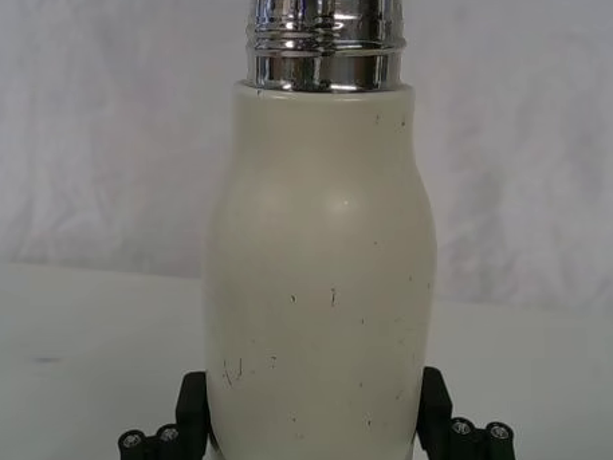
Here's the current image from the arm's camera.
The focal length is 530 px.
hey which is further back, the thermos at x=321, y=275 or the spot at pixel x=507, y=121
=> spot at pixel x=507, y=121
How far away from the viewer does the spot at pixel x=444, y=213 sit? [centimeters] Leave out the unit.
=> 54.6
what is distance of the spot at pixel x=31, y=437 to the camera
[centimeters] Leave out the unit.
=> 31.5
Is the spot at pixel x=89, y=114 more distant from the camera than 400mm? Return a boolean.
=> true
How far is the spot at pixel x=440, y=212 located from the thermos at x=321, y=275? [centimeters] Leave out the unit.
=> 44.0
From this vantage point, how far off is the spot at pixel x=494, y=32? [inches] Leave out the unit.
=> 19.3
